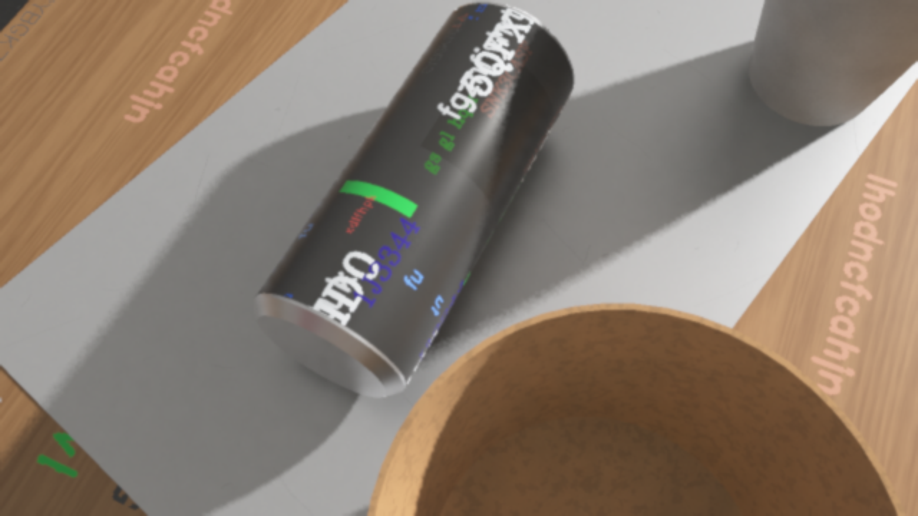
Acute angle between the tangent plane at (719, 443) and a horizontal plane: 81 degrees
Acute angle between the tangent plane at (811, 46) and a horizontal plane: 83 degrees
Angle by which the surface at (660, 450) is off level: 0 degrees
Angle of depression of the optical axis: 63 degrees
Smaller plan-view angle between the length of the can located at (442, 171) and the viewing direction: 27 degrees
